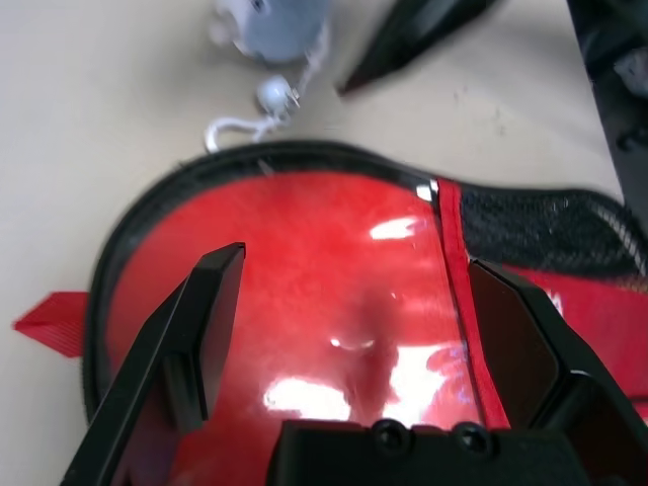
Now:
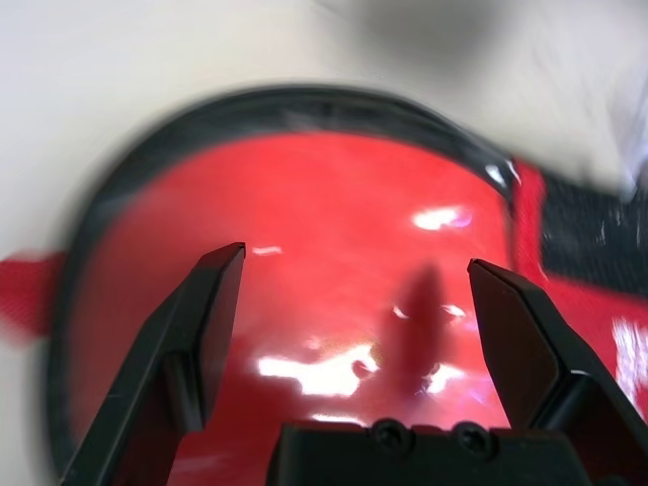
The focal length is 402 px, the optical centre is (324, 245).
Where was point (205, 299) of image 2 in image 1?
on the gripper
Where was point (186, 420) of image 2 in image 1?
on the gripper
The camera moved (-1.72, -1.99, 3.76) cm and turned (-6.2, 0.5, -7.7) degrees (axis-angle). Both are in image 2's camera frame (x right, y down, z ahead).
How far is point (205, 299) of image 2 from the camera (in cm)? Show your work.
Same point in image 1: it moves with the camera, so can't triangulate
Estimated depth ≈ 9.4 cm
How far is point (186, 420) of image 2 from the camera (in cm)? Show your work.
Same point in image 1: it moves with the camera, so can't triangulate
Estimated depth ≈ 8.7 cm
